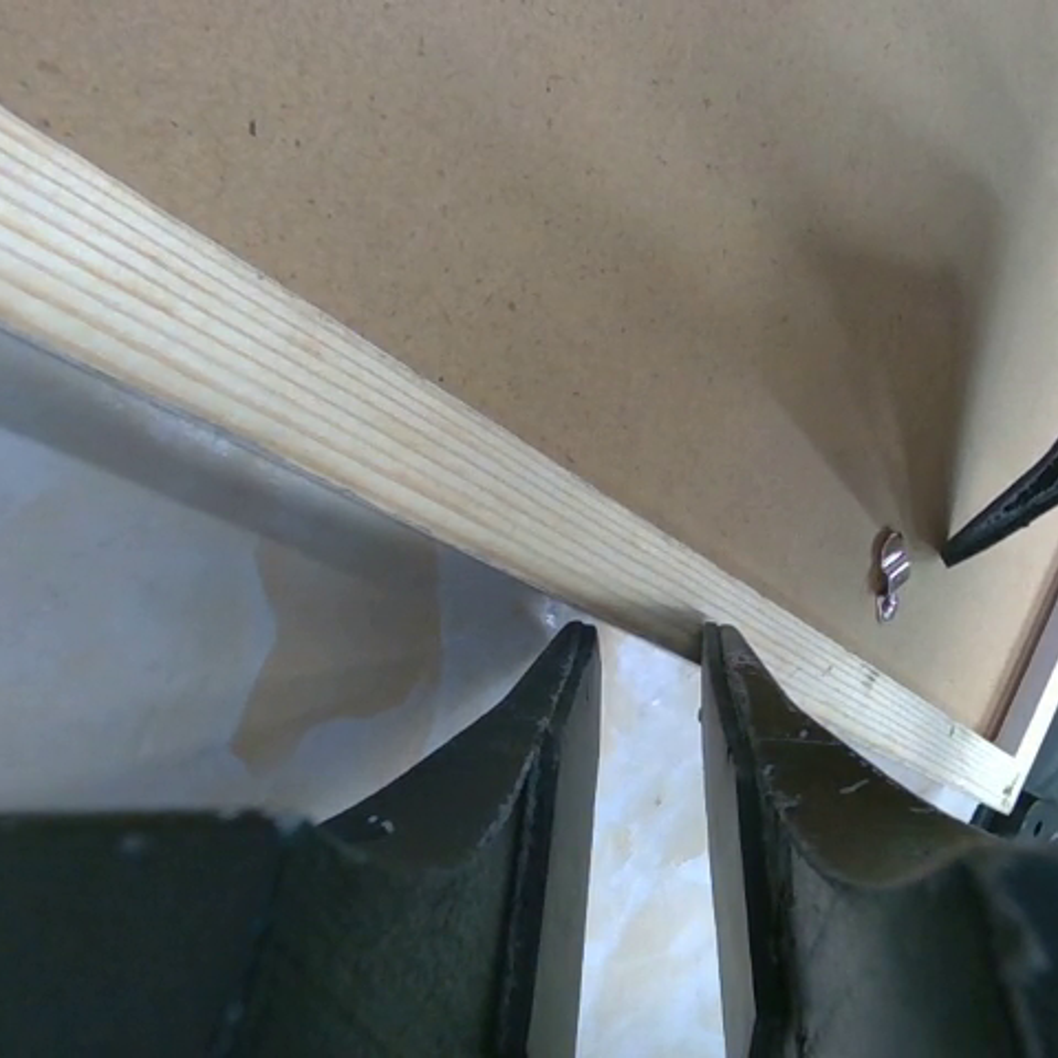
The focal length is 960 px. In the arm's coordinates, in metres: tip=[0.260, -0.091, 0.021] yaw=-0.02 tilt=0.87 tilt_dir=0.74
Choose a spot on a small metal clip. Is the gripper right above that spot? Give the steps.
Small metal clip: pixel (891, 549)
Going straight down, the gripper lands at: (650, 652)
Offset right in the picture ~ 0.074 m
Offset up in the picture ~ -0.002 m
Picture right, in the arm's axes = (cos(yaw), sin(yaw)) = (cos(-0.02), sin(-0.02)) = (1.000, -0.020)
Picture up, in the arm's axes = (-sin(yaw), cos(yaw)) = (0.020, 1.000)
Move = offset right * picture right + offset up * picture up = 0.074 * (1.000, -0.020) + (-0.002) * (0.020, 1.000) = (0.074, -0.003) m
New position = tip + move = (0.260, -0.091) + (0.074, -0.003) = (0.334, -0.094) m
Length of the move = sqrt(0.074**2 + (-0.003)**2) = 0.074 m
Lined up (within 0.02 m)? 0.074 >= 0.02, so no
